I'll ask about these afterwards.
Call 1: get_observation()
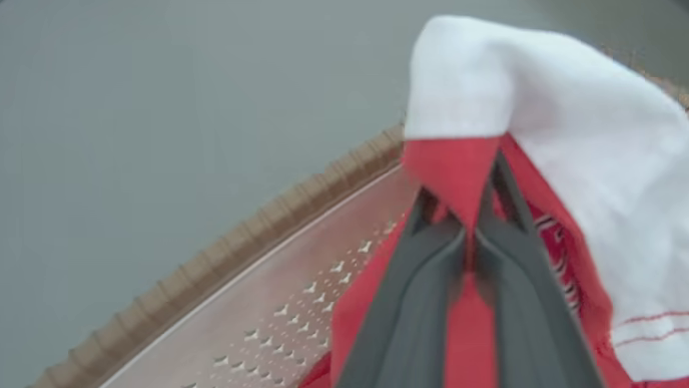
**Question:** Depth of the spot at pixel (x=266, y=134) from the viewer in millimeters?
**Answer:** 309 millimeters or so.

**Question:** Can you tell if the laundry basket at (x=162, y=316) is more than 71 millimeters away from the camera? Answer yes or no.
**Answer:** yes

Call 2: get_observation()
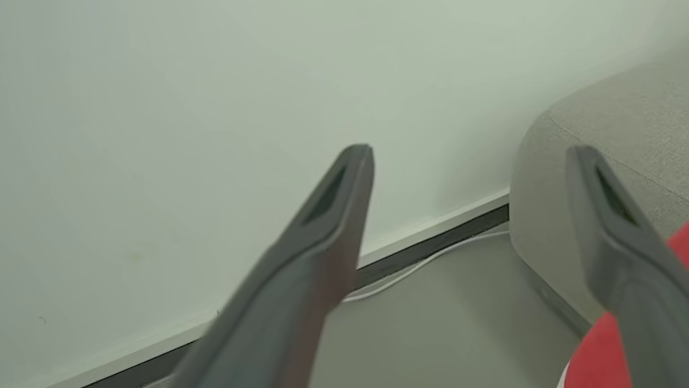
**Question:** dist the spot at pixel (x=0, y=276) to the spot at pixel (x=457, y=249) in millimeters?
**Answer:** Best guess: 580 millimeters.

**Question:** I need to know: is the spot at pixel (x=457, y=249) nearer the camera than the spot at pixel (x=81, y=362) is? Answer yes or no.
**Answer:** no

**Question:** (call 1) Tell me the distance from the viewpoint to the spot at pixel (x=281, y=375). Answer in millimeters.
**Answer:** Maybe 216 millimeters.

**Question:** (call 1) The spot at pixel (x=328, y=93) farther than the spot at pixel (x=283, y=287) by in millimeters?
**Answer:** Roughly 147 millimeters farther from the camera.

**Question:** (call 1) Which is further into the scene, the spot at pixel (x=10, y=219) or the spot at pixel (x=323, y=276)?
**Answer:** The spot at pixel (x=10, y=219) is the farther one.

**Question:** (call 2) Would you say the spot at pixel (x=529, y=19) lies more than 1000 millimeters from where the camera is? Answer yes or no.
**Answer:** no

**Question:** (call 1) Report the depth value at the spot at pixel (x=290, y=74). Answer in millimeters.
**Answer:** 326 millimeters, roughly.

